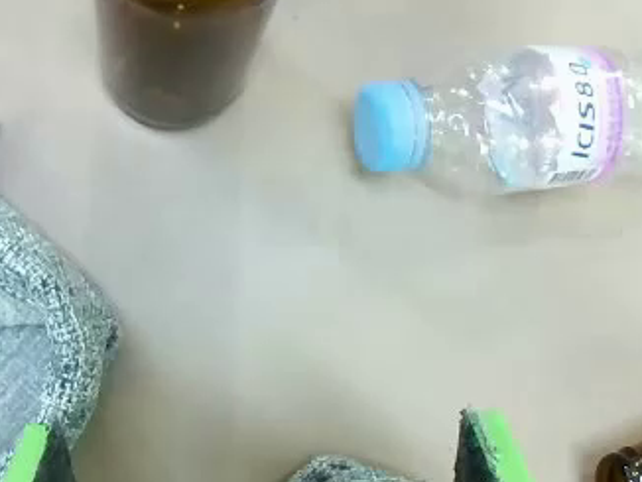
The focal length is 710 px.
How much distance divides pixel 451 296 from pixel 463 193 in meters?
0.042

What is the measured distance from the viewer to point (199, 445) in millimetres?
248

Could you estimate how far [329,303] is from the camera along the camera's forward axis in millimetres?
268

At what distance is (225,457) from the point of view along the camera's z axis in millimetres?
250

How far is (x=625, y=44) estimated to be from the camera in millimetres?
324

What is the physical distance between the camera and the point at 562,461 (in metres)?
0.284

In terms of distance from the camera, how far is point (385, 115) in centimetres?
24.6

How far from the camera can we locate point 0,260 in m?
0.153

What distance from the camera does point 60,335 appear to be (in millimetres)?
155

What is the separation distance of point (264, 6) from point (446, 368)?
0.159m

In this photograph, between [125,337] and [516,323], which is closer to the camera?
[125,337]

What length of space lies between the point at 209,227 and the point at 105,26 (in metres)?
0.088

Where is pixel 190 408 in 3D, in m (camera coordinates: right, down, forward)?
(-0.047, 0.061, 0.250)

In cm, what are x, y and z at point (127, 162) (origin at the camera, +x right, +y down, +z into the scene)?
(-7.2, -3.0, 25.6)

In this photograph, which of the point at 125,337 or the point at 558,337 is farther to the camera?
the point at 558,337

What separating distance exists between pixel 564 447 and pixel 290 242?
0.147 metres

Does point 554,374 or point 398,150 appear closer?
point 398,150

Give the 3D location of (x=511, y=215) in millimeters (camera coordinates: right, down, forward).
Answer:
(80, -11, 293)

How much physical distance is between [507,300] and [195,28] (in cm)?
17.4

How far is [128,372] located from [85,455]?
3.5cm

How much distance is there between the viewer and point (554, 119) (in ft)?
0.813
